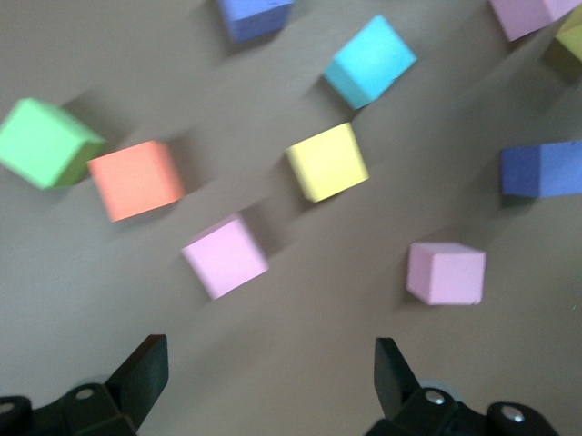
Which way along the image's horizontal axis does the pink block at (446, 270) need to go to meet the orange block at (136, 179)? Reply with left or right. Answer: left
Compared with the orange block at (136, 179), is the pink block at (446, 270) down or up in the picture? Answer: down
